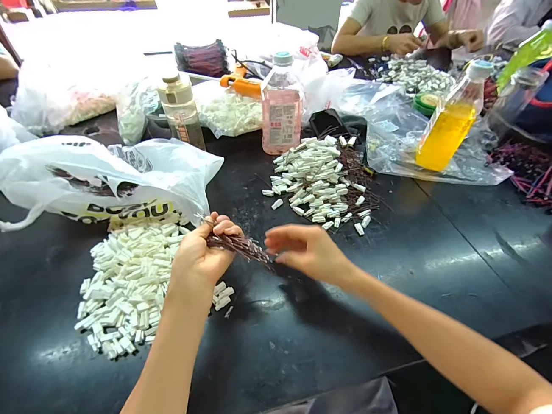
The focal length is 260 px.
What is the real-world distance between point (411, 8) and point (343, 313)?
148.8 centimetres

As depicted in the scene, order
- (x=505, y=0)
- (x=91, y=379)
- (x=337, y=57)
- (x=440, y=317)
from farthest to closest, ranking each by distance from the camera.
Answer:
(x=505, y=0) → (x=337, y=57) → (x=91, y=379) → (x=440, y=317)

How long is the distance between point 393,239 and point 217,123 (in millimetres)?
462

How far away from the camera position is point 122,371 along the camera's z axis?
35.6 centimetres

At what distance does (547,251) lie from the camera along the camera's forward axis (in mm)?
485

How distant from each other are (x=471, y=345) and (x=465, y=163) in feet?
1.645

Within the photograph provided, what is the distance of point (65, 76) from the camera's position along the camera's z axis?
2.629 feet

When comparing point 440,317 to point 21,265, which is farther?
point 21,265

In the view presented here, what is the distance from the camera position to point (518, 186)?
0.589 meters

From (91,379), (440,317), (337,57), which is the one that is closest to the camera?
(440,317)

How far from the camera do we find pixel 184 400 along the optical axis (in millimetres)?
279

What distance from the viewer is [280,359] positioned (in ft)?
1.167

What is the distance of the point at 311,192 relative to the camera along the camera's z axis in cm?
54.1

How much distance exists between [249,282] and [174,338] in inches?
6.55

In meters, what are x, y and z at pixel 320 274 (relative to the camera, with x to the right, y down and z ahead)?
(0.059, 0.090, 0.350)

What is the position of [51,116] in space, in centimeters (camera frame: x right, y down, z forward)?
(-61.3, -24.7, 71.7)

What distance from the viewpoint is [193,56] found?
831 millimetres

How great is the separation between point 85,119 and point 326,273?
2.818 feet

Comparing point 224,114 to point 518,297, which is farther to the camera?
point 224,114

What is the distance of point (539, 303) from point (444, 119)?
14.65 inches

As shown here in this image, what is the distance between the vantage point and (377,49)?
3.863 feet

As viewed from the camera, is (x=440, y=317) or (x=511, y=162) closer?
(x=440, y=317)

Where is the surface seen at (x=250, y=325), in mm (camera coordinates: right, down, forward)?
(-38, 176, 390)
